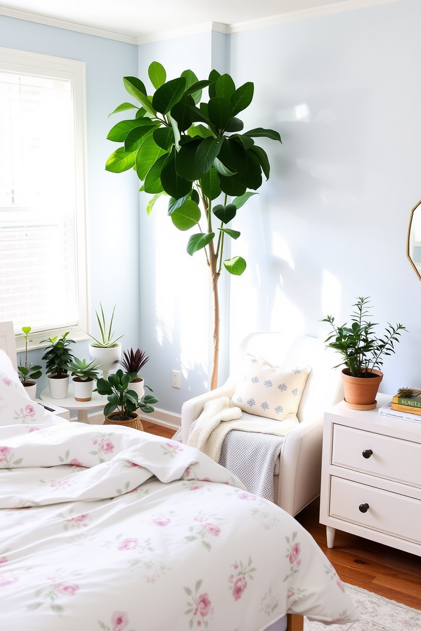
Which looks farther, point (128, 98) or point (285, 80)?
point (128, 98)

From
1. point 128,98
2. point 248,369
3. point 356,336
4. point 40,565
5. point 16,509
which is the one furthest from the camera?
point 128,98

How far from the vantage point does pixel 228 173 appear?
9.63ft

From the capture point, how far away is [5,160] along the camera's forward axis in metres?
3.31

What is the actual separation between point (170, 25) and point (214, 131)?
994 millimetres

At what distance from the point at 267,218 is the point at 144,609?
2461mm

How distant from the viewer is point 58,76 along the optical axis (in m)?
3.45

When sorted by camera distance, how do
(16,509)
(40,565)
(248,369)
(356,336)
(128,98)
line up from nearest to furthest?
1. (40,565)
2. (16,509)
3. (356,336)
4. (248,369)
5. (128,98)

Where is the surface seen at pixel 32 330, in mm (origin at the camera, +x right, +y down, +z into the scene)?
(-1060, 90, 3539)

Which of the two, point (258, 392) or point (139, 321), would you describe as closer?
point (258, 392)

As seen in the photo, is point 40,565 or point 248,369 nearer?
point 40,565

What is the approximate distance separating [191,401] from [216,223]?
1171 millimetres

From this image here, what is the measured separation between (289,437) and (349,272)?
0.97 metres

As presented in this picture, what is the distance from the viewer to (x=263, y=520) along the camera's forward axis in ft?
5.72

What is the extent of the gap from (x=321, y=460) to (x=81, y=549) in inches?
63.3

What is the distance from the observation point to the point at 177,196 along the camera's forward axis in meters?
2.88

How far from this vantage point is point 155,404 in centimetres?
420

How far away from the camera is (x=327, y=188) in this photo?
3141 millimetres

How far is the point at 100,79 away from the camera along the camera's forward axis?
12.1 feet

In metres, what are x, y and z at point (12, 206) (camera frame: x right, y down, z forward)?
(-1.13, -0.62, 3.39)

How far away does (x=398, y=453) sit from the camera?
246cm

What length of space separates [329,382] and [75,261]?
1.79m

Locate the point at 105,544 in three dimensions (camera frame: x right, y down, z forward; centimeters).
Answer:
(-27, 60, 156)
